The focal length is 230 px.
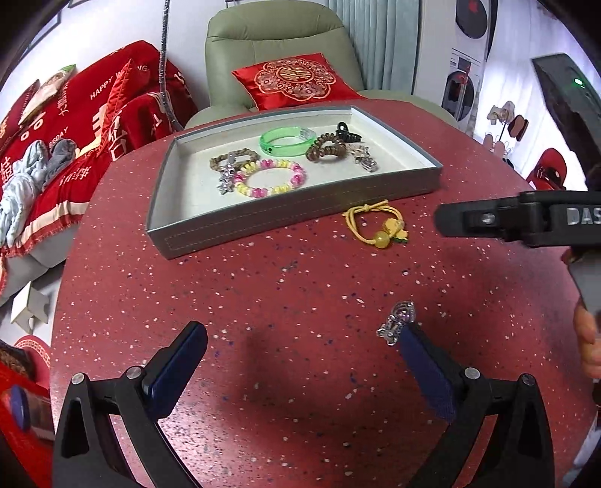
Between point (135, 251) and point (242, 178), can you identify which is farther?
point (242, 178)

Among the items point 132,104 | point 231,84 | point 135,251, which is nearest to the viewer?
point 135,251

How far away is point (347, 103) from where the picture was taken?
0.439 metres

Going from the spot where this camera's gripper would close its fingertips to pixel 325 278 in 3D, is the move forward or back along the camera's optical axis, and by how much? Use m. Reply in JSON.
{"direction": "forward", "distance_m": 0.035}

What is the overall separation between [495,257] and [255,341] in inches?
9.13

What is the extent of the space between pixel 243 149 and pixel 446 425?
34.1cm

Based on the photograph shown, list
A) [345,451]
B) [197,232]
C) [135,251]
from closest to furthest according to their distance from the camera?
1. [345,451]
2. [197,232]
3. [135,251]

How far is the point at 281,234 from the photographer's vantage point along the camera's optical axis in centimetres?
19.3

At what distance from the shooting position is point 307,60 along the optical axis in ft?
2.359

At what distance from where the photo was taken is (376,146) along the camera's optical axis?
29.1 cm

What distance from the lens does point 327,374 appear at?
125 millimetres

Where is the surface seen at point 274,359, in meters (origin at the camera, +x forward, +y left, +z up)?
(0.131, 0.017, -0.063)

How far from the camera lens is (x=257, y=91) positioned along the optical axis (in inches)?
26.92

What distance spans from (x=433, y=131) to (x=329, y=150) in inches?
11.48

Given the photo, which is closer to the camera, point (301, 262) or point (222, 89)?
point (301, 262)

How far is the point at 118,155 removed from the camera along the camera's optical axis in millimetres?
515

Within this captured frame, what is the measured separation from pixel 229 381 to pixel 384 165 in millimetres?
272

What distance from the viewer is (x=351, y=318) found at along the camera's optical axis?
14.7 centimetres

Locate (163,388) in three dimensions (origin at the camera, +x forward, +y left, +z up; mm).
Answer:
(63, 51, -48)

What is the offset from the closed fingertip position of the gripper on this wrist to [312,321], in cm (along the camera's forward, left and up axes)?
(1.6, -0.7, -0.7)

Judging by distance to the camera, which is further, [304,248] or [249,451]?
[304,248]

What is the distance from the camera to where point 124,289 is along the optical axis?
6.35 inches

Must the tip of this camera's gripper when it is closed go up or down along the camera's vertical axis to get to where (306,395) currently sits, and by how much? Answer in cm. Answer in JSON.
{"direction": "down", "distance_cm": 4.6}

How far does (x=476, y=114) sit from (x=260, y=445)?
8.494 ft

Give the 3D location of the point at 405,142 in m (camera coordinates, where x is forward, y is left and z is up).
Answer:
(0.246, -0.129, 0.144)

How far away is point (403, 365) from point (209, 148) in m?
0.356

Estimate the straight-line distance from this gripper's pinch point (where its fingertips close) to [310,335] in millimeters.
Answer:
18
